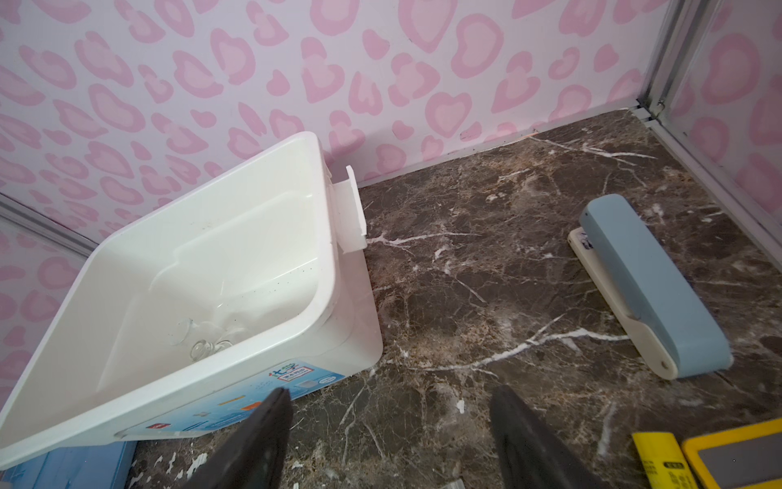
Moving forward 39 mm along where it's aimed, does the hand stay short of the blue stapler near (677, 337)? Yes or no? yes
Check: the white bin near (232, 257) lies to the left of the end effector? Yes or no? yes
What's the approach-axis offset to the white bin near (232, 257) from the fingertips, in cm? 30.3 cm
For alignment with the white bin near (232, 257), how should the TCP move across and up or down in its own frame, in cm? 23.1 cm to the left; 11.4 cm down
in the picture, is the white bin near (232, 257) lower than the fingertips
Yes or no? no
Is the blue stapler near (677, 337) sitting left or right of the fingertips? right
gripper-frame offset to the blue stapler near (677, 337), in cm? 21.8 cm to the right; 6.2 cm down; 9.0 cm forward
